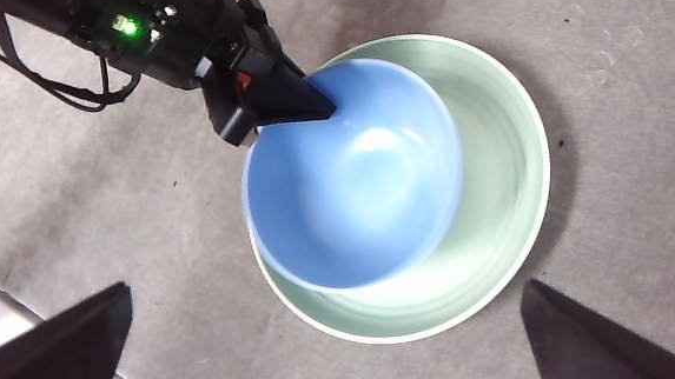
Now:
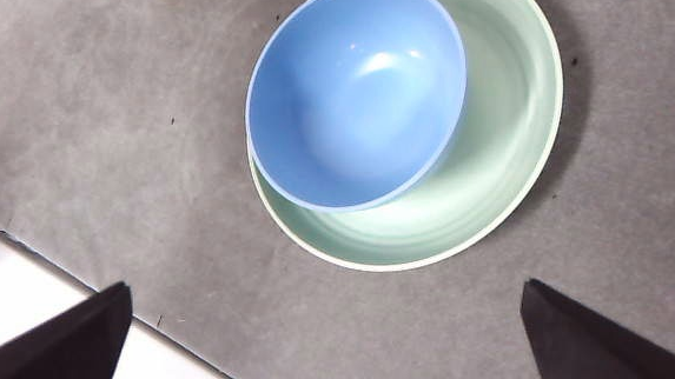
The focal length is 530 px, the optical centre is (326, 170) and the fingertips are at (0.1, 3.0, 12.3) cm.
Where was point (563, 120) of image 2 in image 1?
[551, 199]
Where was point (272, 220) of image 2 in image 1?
[269, 286]
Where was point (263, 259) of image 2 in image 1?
[258, 326]
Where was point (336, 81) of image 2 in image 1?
[333, 158]
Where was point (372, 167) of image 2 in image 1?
[371, 245]
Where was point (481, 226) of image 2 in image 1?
[474, 301]
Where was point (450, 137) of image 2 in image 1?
[443, 218]
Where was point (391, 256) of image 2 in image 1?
[385, 327]
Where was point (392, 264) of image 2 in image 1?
[386, 336]
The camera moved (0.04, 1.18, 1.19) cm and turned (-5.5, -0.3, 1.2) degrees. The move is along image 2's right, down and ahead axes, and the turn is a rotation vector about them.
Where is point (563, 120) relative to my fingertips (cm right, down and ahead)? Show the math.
Match in image 1: (551, 199)
Lens distortion: small
With the camera's turn undone = (551, 199) rotated by (5.5, 0.3, -1.2) degrees = (554, 143)
Shift in y = 143 − 120 = 23 px
Pixels from centre = 143 − 170 = -27 px
Depth = (focal length × move down − pixels from centre × move ahead) / shift = (530 × 1.18 − (-27) × 1.19) / 23 = (625.4 − (-32.13)) / 23 = 657.53 / 23 = 28.6 cm
Right of the camera = (x − centre x) × depth / focal length = (563 − 326) × 28.6 / 530 = 12.8 cm
Down from the camera = (y − centre y) × depth / focal length = (120 − 170) × 28.6 / 530 = -2.7 cm
From the fingertips = (right, down, depth) − fingertips = (12.8, -2.7, 28.6) − (0.1, 3.0, 12.3) = (12.7, -5.7, 16.3) cm
Between the fingers? no
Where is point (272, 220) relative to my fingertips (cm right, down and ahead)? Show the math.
Match in image 1: (269, 286)
Lens distortion: small
With the camera's turn undone = (269, 286) rotated by (5.5, 0.3, -1.2) degrees = (275, 235)
Shift in y = 235 − 220 = 15 px
Pixels from centre = 235 − 170 = 65 px
Depth = (focal length × move down − pixels from centre × move ahead) / shift = (530 × 1.18 − 65 × 1.19) / 15 = (625.4 − 77.35) / 15 = 548.05 / 15 = 36.5 cm
Right of the camera = (x − centre x) × depth / focal length = (272 − 326) × 36.5 / 530 = -3.7 cm
Down from the camera = (y − centre y) × depth / focal length = (220 − 170) × 36.5 / 530 = 3.4 cm
From the fingertips = (right, down, depth) − fingertips = (-3.7, 3.4, 36.5) − (0.1, 3.0, 12.3) = (-3.8, 0.4, 24.2) cm
Between the fingers? no
